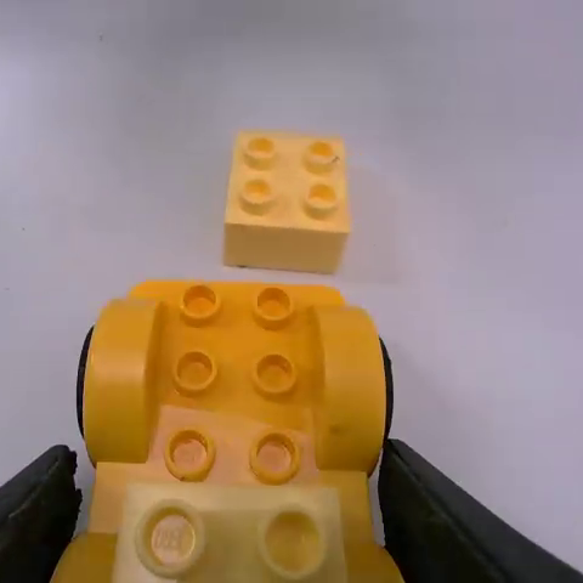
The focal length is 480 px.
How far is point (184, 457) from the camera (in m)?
0.09
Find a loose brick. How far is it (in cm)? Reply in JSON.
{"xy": [284, 202], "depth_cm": 12.5}
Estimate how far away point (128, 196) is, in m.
0.15
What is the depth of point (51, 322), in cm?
12.7
